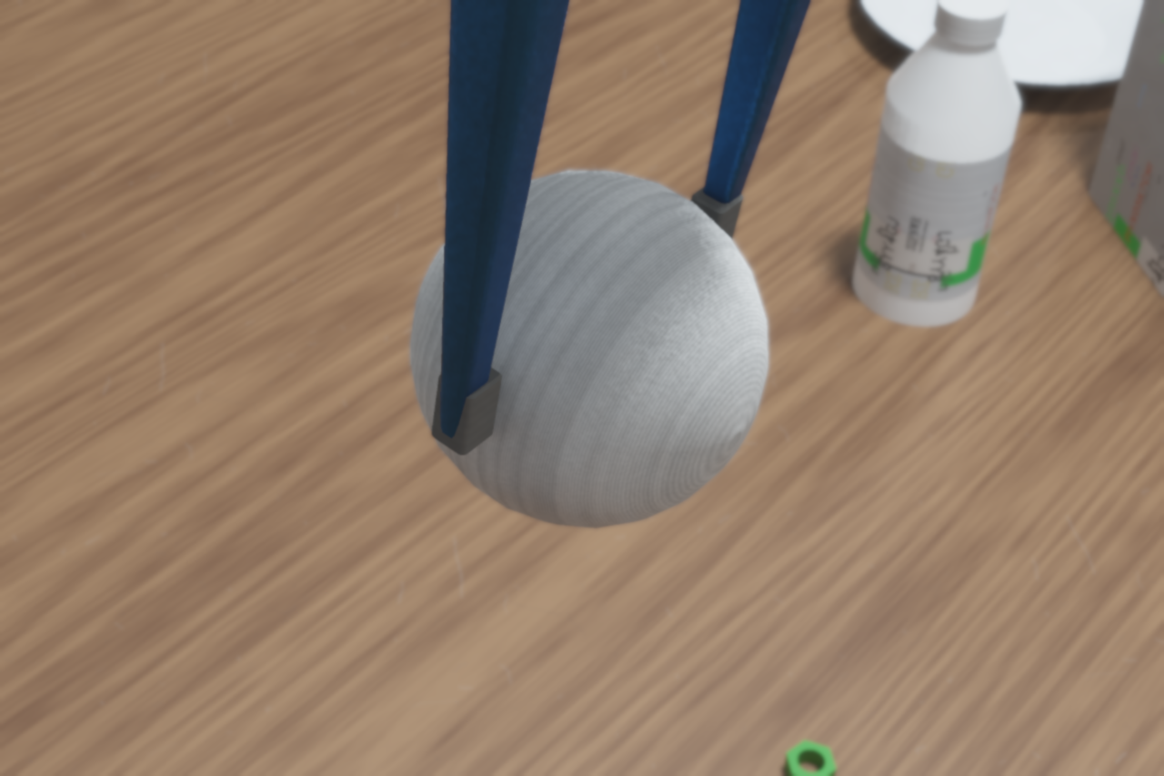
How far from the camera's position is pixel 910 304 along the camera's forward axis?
2.701 ft

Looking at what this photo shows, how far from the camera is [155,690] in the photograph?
0.651 metres

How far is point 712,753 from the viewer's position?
0.639 metres

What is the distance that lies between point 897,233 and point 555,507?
52.0 centimetres

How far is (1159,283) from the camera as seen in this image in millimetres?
855

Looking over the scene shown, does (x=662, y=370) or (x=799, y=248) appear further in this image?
(x=799, y=248)

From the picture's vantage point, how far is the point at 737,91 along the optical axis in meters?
0.325

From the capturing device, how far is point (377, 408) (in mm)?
772

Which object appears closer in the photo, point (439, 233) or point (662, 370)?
point (662, 370)

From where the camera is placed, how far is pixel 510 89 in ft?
0.798

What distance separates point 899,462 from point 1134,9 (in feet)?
1.398

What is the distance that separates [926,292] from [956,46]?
0.395 feet

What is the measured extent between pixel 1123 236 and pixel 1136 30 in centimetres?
10.3

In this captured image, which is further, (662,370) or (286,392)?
(286,392)

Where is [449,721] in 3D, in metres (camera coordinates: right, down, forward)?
(-0.049, 0.123, 0.646)

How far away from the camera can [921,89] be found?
2.501ft

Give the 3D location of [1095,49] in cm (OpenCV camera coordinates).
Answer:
(29.8, -19.7, 102.3)
